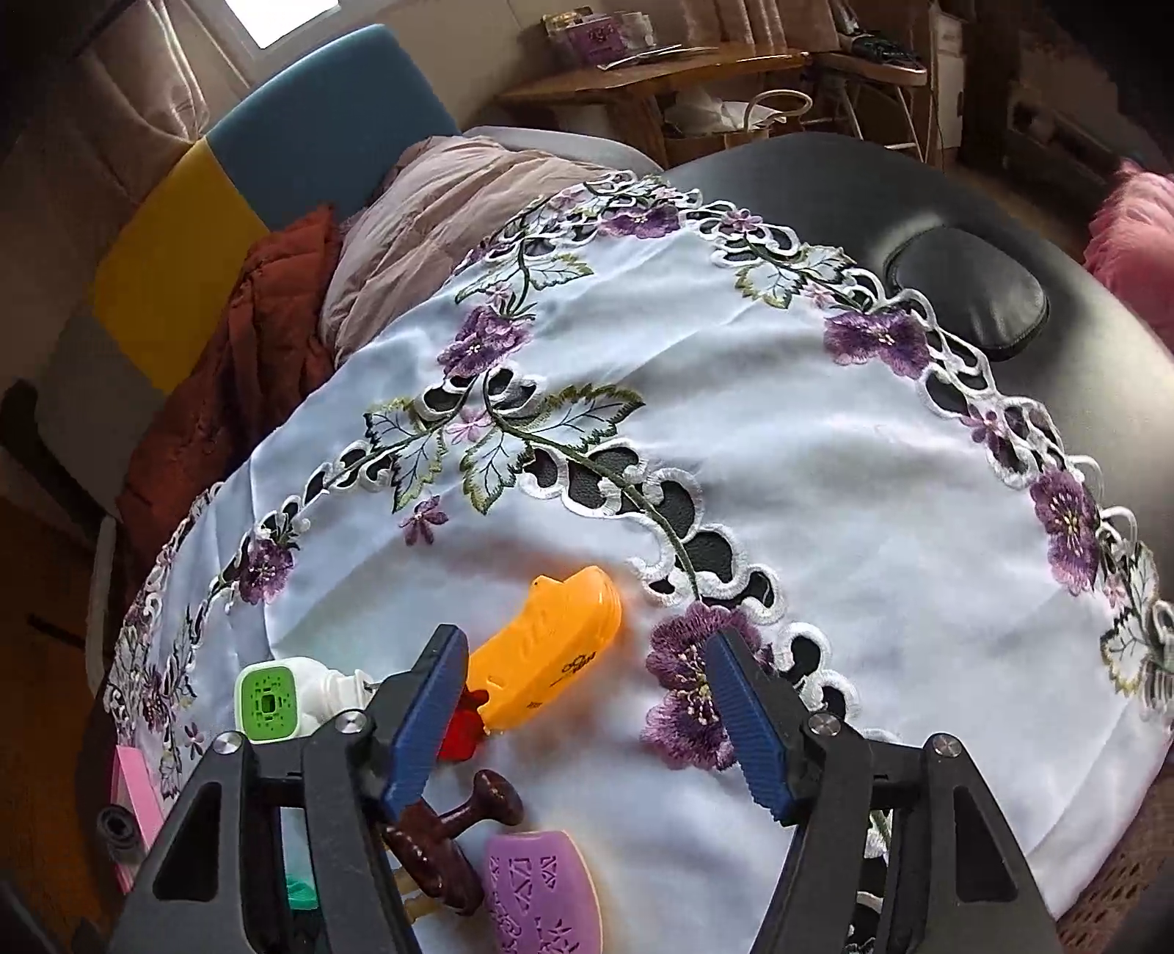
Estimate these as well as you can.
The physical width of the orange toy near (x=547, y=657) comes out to 0.033 metres.
